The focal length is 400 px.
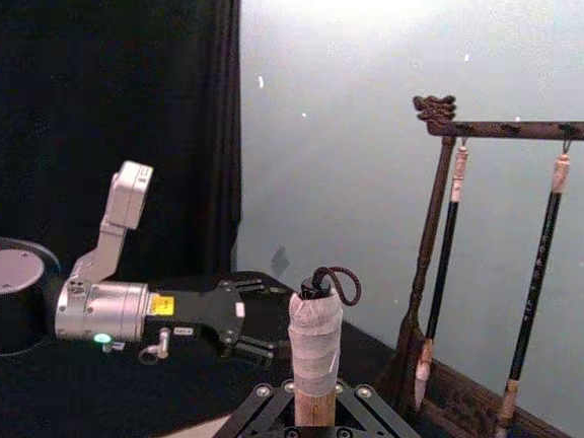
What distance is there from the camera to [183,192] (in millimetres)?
1024

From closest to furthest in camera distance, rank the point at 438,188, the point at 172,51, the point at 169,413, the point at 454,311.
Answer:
the point at 438,188 < the point at 169,413 < the point at 454,311 < the point at 172,51

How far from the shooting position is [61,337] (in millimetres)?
361

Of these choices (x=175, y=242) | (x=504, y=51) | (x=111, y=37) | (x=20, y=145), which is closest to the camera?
(x=504, y=51)

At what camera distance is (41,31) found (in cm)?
80.2

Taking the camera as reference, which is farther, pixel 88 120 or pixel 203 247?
pixel 203 247

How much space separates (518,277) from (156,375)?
1.559 ft

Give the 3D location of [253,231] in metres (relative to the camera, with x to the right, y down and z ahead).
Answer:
(-0.096, 0.032, 1.016)

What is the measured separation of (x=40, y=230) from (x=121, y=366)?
492 mm

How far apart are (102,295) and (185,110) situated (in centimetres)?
70.9

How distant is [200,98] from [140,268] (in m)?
0.452

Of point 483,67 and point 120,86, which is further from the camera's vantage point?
point 120,86

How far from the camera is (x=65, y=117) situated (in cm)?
85.1

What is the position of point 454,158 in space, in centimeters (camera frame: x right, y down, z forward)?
(22.4, -8.3, 54.9)

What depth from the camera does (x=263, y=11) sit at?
3.063 feet

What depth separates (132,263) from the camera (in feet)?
3.232

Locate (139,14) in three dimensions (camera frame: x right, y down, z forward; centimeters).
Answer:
(-34.5, -46.2, 89.6)

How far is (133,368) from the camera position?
0.531 metres

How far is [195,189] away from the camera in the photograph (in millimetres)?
1040

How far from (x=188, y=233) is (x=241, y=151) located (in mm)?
258

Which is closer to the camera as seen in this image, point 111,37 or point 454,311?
point 454,311

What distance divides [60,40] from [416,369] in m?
0.906

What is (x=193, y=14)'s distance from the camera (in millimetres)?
961
